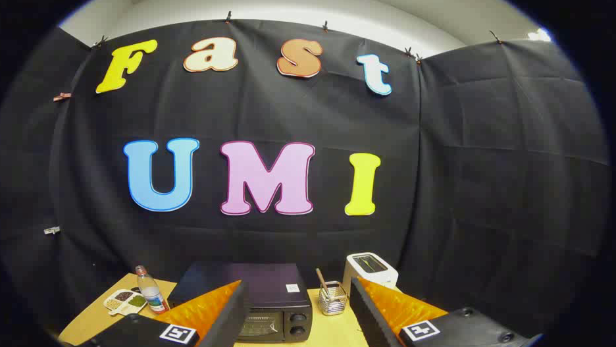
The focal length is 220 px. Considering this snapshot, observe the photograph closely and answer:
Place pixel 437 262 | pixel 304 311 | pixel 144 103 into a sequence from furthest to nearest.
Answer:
pixel 437 262 > pixel 144 103 > pixel 304 311

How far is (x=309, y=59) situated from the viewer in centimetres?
83.4

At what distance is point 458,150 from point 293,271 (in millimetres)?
857

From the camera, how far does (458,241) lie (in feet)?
2.28

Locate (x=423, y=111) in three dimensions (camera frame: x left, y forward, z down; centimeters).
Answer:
(-59.6, 96.3, -37.9)

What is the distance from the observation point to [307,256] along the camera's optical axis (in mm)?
765

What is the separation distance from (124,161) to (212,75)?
512mm

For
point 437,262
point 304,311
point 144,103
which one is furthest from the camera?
point 437,262

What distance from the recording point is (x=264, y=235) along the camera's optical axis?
0.73 m

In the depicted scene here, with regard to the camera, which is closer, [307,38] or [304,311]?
[304,311]

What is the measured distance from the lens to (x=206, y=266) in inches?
19.60

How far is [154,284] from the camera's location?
1.233 feet

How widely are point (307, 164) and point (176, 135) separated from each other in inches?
19.71

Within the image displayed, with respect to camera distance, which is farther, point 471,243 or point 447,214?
point 447,214

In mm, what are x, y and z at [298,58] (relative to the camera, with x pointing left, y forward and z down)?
(37, 820, -583)

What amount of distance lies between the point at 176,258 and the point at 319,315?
1.819ft

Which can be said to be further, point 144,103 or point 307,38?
point 307,38

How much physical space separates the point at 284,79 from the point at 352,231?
75.6 centimetres

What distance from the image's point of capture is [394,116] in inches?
36.18

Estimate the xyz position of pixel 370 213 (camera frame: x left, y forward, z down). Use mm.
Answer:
(-258, 851, 183)

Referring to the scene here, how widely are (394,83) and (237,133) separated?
31.62 inches

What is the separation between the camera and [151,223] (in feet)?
2.00

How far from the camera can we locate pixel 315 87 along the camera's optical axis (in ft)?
2.73
